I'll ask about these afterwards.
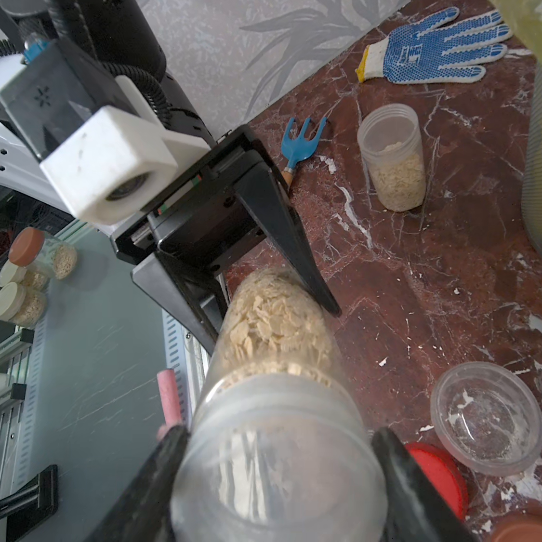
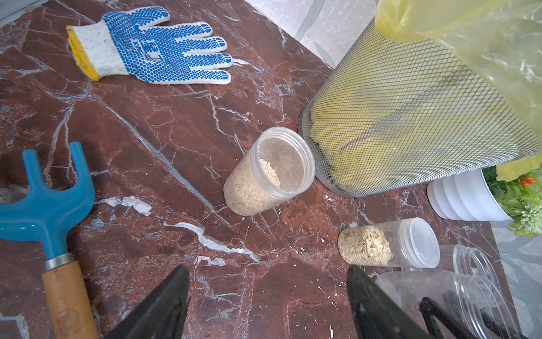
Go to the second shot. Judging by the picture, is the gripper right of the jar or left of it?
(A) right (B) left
(B) left
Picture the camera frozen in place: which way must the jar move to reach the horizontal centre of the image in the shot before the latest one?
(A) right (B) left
(B) left
